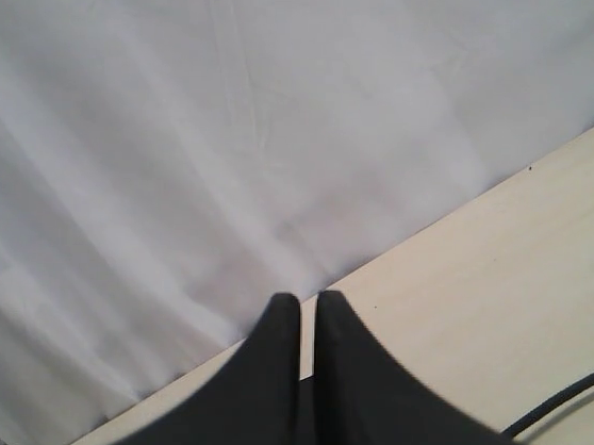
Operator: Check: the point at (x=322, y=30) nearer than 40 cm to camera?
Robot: No.
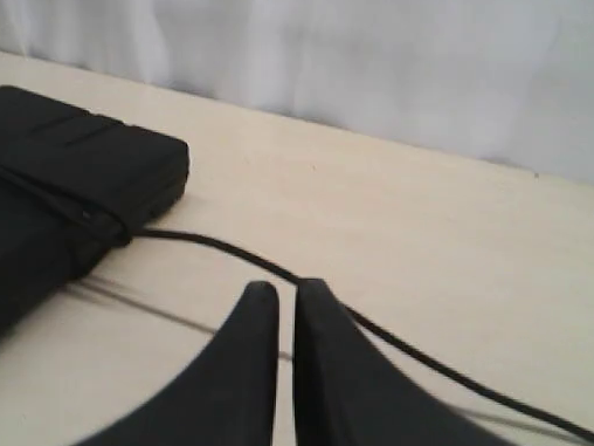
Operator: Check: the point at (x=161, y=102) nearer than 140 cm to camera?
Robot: Yes.
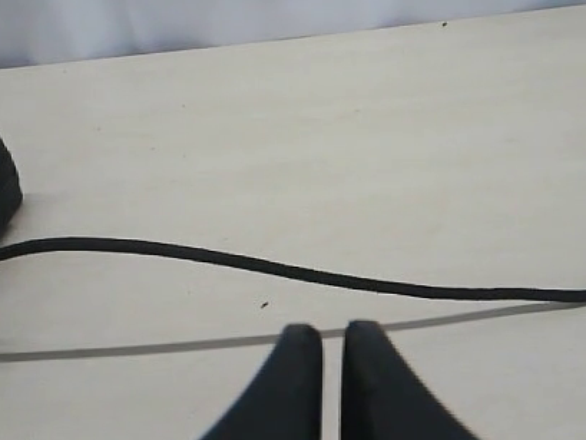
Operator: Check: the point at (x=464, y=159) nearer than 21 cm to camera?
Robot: No.
